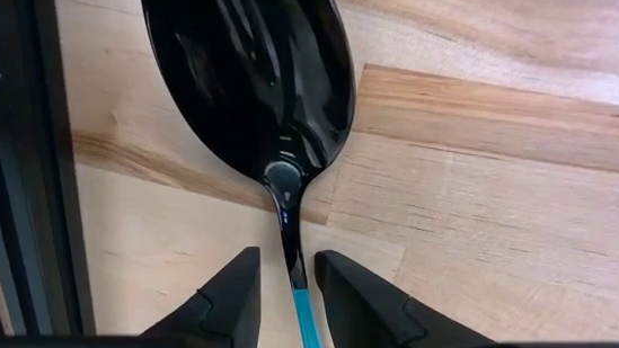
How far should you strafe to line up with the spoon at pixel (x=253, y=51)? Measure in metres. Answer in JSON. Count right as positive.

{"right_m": -0.012}

